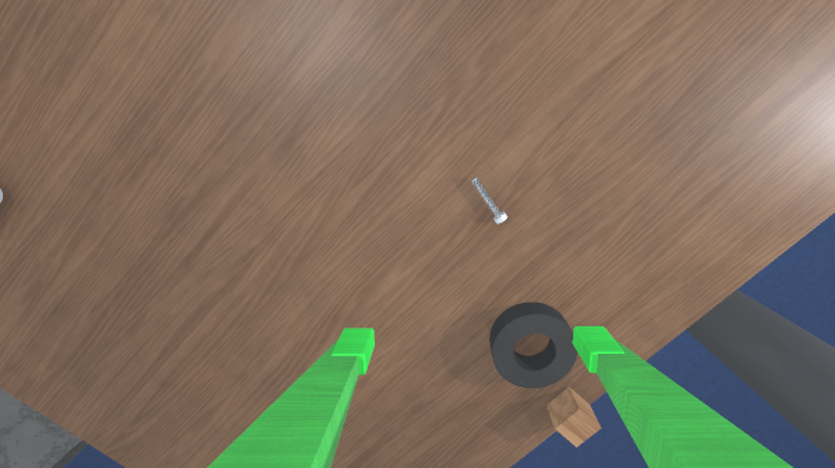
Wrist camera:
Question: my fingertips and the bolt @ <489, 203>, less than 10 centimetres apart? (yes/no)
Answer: no

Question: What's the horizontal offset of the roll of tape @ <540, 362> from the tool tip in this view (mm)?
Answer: right 65 millimetres

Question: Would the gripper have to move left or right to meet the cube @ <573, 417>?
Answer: right

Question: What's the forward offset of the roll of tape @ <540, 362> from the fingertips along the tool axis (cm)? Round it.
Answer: around 14 centimetres

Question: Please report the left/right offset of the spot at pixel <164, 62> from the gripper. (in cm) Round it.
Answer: left 19 centimetres

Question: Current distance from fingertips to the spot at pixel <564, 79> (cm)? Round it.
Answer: around 19 centimetres

